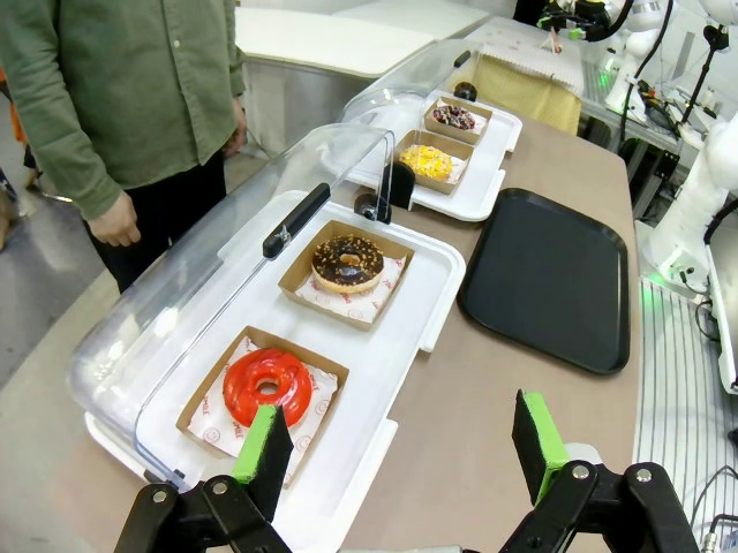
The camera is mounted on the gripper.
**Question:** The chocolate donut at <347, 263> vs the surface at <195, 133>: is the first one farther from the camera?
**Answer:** No

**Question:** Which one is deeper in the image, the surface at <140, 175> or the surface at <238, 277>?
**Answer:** The surface at <140, 175>, I'd say.

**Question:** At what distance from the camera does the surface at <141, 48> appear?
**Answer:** Maybe 507mm.

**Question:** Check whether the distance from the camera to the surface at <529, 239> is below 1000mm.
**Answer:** Yes

